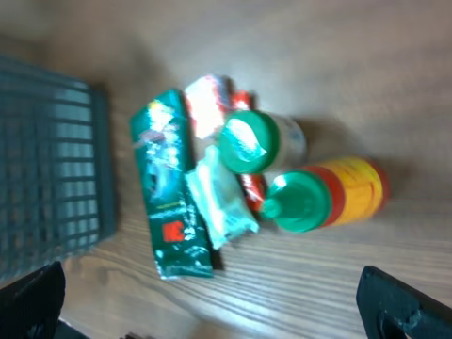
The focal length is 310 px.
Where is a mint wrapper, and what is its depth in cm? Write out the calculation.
Position in the image: (158, 123)
Opposite edges: (154, 99), (185, 275)
Size in pixels = √((185 - 154)² + (275 - 99)²) = 179 px
Actual size ≈ 28.5 cm
Depth = focal length × actual size / size in pixels = 310 × 28.5 / 179 = 49.4 cm
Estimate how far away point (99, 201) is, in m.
0.603
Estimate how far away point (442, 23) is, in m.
0.267
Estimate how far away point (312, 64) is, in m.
0.346
